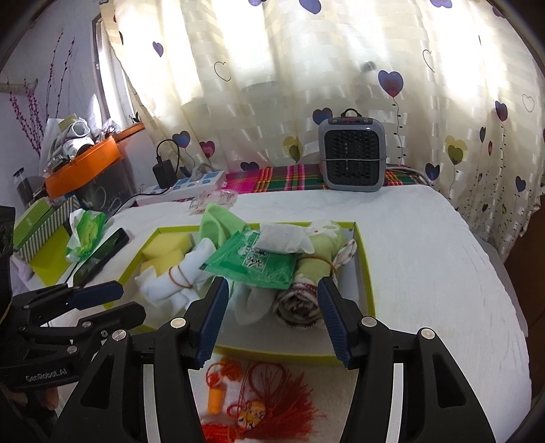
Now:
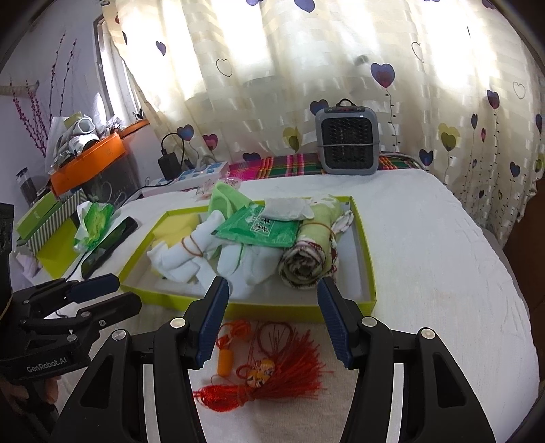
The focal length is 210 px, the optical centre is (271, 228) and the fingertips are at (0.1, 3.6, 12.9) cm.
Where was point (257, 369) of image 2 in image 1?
[248, 411]
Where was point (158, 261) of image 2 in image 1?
[145, 290]
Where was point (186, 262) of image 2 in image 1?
[174, 295]
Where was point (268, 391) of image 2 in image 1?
[258, 433]
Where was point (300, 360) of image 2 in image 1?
[293, 405]
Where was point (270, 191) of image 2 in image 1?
[267, 208]
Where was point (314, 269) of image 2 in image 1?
[312, 311]
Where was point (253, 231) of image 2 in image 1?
[245, 266]
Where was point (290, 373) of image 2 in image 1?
[282, 418]
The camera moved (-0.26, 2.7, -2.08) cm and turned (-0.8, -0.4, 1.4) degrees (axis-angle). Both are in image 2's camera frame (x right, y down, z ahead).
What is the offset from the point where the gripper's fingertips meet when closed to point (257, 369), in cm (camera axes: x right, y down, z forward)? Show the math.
In image 1: (248, 411)
Lens distortion: too large to triangulate
Depth ≈ 13.2 cm
Right of the camera ≈ -1.0 cm
Down from the camera ≈ 10.6 cm
From the fingertips = (right, down, depth) - fingertips = (-1.0, 10.6, 13.2) - (0.1, 3.6, 12.9) = (-1.1, 7.0, 0.3) cm
Between the fingers? no
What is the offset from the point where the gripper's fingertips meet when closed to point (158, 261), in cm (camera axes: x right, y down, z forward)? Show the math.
In image 1: (145, 290)
Lens distortion: too large to triangulate
Depth ≈ 20.3 cm
Right of the camera ≈ -12.2 cm
Down from the camera ≈ 3.5 cm
From the fingertips = (right, down, depth) - fingertips = (-12.2, 3.5, 20.3) - (0.1, 3.6, 12.9) = (-12.3, -0.1, 7.4) cm
Between the fingers? no
